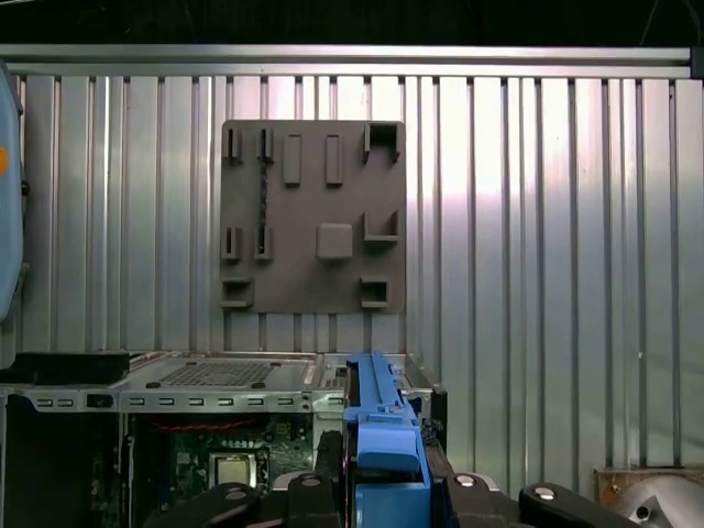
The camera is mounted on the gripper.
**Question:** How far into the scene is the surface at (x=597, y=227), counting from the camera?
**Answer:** 0.501m or so.

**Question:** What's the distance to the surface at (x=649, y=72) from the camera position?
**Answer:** Depth: 0.504m.

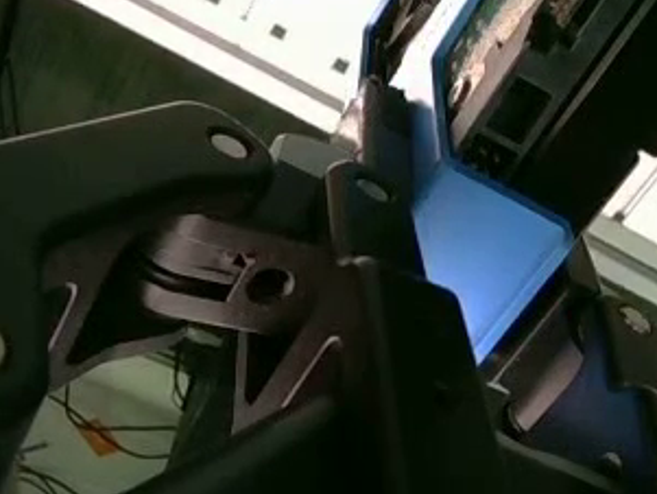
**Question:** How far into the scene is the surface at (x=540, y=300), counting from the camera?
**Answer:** 0.136m or so.

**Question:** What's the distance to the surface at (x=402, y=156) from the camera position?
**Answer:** Depth: 0.141m.

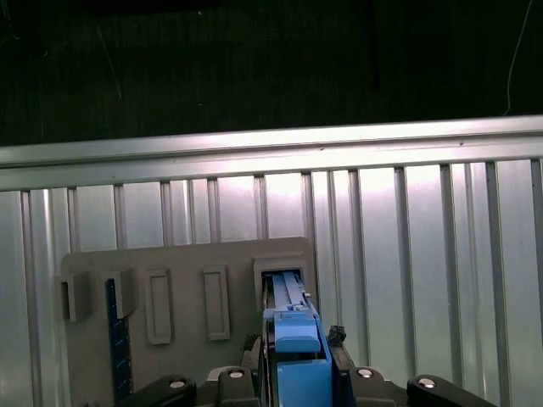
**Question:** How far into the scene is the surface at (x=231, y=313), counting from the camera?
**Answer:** 0.271m or so.

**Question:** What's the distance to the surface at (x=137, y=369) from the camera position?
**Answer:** Depth: 0.271m.

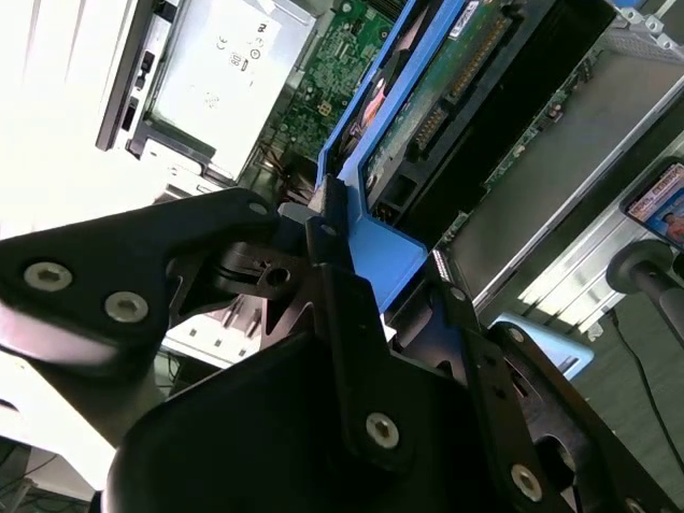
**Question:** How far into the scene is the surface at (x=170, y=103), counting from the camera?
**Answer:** 0.306m or so.

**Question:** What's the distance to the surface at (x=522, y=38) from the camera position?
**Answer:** Depth: 0.109m.

